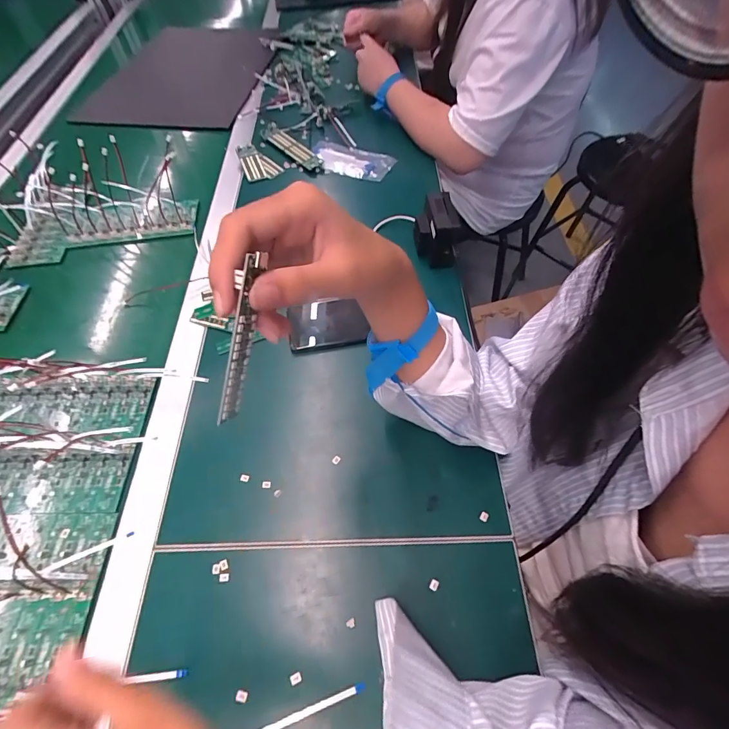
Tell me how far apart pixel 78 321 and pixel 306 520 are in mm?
537

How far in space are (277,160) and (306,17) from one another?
63.4 cm

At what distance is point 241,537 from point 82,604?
0.147 metres

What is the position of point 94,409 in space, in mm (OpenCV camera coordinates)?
(-313, 52, 455)

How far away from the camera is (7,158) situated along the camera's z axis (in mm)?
589

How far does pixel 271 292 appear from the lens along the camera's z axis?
0.183m

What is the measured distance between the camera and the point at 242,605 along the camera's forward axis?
1.175 ft

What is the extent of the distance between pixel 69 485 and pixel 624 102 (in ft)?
4.586

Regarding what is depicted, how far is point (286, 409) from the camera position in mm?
445

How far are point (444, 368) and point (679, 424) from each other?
15.9cm

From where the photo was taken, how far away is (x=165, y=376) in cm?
43.1

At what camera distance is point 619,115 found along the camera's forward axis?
40.27 inches

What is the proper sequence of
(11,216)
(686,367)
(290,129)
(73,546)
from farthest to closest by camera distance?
(290,129), (11,216), (73,546), (686,367)

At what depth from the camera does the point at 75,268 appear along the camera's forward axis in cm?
61.7

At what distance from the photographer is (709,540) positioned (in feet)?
0.571

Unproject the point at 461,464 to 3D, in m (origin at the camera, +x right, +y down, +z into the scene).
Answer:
(0.103, 0.107, 0.419)

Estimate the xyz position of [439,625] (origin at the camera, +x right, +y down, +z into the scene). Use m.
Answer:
(0.066, 0.229, 0.344)

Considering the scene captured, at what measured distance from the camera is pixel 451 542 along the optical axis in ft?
1.241

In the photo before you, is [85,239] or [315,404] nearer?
[315,404]

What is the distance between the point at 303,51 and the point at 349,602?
106.4 centimetres

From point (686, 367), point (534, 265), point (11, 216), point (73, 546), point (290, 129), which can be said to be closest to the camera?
point (686, 367)

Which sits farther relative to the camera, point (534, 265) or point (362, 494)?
point (534, 265)

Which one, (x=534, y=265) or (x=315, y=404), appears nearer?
(x=315, y=404)
